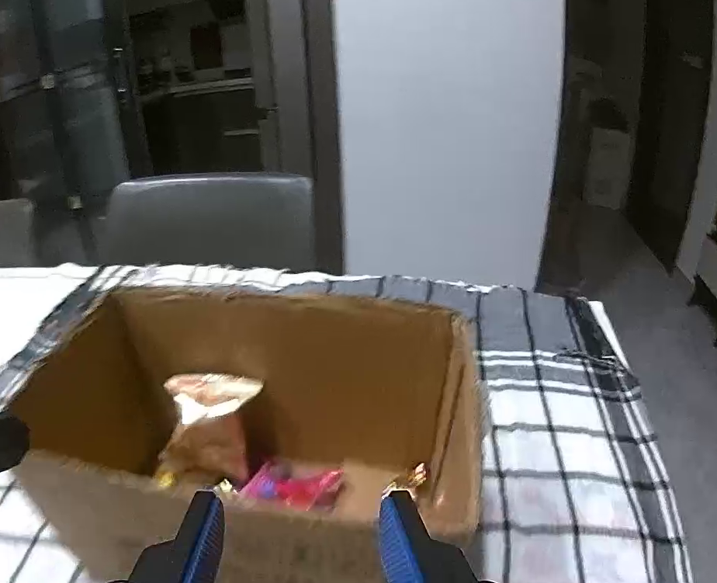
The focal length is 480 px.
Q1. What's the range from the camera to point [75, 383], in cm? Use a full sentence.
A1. The camera sees point [75, 383] at a depth of 25.4 cm.

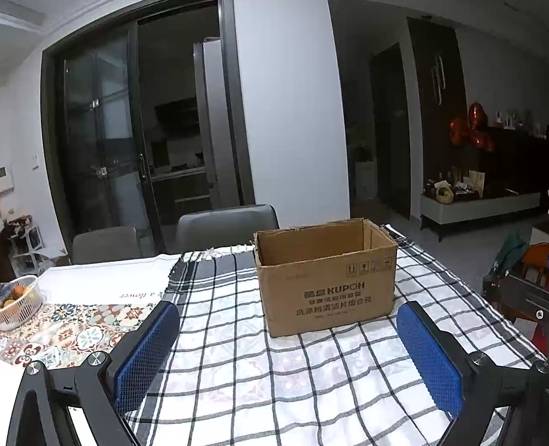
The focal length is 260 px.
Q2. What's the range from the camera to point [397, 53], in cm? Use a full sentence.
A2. The camera sees point [397, 53] at a depth of 228.1 cm.

